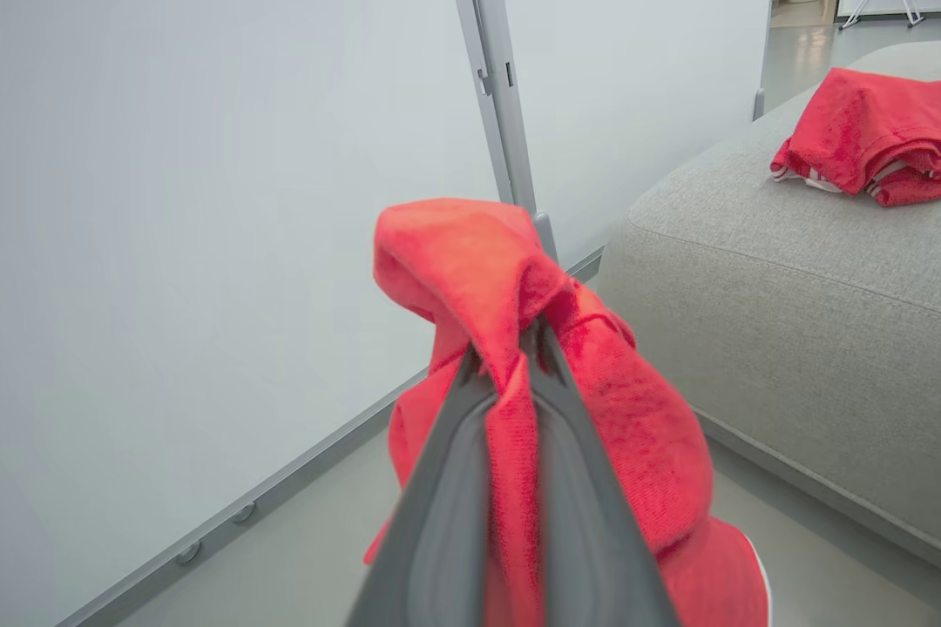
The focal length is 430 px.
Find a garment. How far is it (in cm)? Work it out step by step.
Pixel: (877, 142)
Edge pixels: (872, 195), (888, 76)
Span in the image = √((888 − 872)² + (195 − 76)²) = 120 px
Physical span ≈ 10.6 cm
Depth = focal length × physical span ÷ span in the image = 430 × 10.6 ÷ 120 = 38.0 cm
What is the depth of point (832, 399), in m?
0.365
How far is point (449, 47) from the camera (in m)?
0.560
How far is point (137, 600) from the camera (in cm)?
54.3
